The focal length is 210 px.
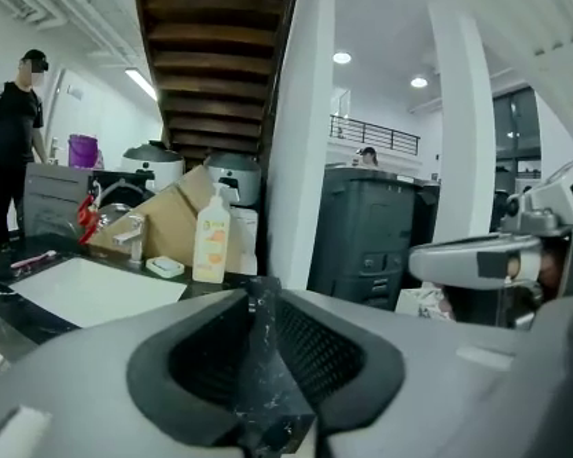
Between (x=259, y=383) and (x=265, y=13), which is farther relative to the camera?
(x=265, y=13)

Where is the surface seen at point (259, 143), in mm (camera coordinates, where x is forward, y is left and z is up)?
(2525, 351, 1108)

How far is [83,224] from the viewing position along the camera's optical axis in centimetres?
59.7

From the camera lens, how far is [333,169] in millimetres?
1132

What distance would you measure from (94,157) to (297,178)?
1142mm

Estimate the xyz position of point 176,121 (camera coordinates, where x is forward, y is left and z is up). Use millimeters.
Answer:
(2124, 1361, 1304)

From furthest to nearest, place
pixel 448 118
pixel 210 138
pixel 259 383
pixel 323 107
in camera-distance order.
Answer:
pixel 210 138
pixel 448 118
pixel 323 107
pixel 259 383

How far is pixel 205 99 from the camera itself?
6.339ft

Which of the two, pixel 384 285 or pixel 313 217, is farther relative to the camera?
pixel 384 285

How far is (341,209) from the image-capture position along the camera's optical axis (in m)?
1.11

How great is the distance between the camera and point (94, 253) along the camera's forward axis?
1.890 feet

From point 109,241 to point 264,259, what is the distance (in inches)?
58.03

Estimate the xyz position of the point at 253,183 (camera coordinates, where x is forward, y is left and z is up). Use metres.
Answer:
(1.722, 0.281, 0.386)

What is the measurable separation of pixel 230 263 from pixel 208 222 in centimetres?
23.1

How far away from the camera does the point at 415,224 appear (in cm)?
134.2

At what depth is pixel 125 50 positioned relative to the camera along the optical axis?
4.911ft

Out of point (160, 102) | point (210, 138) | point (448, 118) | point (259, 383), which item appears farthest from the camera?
point (210, 138)

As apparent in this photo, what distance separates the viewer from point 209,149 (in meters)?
2.47

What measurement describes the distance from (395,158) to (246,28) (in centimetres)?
324.1

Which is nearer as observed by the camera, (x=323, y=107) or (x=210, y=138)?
(x=323, y=107)

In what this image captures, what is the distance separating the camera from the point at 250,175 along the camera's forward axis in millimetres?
1680

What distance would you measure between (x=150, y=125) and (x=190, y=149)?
6.627 feet

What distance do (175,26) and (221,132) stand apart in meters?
1.30
